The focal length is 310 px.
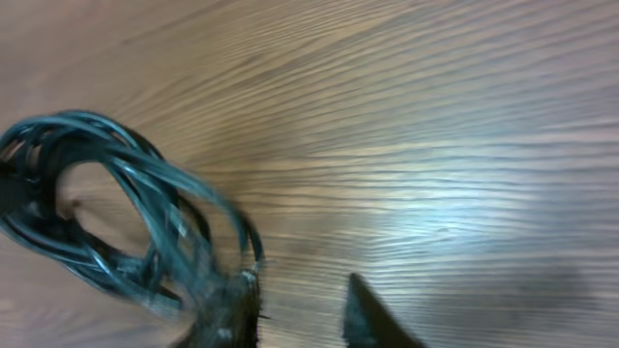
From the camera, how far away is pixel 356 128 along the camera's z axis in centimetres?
27.0

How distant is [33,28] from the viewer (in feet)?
2.038

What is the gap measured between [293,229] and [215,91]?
7.36 inches

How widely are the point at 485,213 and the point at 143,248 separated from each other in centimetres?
34.1

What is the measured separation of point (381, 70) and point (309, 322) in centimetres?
21.9

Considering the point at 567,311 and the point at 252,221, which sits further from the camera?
the point at 252,221

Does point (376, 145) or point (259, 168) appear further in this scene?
point (259, 168)

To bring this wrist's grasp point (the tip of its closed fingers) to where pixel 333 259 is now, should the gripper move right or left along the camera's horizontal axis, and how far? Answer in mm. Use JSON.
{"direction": "right", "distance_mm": 22}

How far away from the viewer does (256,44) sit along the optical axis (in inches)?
13.48

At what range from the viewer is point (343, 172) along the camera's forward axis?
266 millimetres

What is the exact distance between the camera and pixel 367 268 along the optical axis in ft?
0.791

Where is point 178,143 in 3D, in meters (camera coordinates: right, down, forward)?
(-0.148, -0.033, 0.362)

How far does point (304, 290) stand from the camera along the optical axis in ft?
0.850

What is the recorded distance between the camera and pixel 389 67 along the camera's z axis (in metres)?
0.269

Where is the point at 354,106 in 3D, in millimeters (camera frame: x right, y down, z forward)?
(42, -58, 275)

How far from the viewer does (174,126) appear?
1.221 feet

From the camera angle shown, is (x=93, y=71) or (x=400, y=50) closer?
(x=400, y=50)

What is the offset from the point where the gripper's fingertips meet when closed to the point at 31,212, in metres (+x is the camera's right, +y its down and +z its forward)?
(-0.140, -0.015, 0.064)

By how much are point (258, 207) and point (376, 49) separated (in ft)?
0.586

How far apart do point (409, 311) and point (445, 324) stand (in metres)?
0.024

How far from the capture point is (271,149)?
0.303 m

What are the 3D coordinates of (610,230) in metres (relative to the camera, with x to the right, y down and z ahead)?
(0.180, 0.034, 0.184)

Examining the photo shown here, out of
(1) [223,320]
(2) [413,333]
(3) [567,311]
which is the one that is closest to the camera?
(1) [223,320]

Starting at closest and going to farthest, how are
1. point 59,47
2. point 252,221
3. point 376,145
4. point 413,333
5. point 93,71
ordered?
1. point 413,333
2. point 376,145
3. point 252,221
4. point 93,71
5. point 59,47

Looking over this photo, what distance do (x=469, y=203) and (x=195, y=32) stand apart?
367mm

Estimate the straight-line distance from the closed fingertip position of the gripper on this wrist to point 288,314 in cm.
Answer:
18.6

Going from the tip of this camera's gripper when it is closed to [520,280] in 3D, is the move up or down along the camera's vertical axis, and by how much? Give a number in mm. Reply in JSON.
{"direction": "down", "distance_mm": 34}
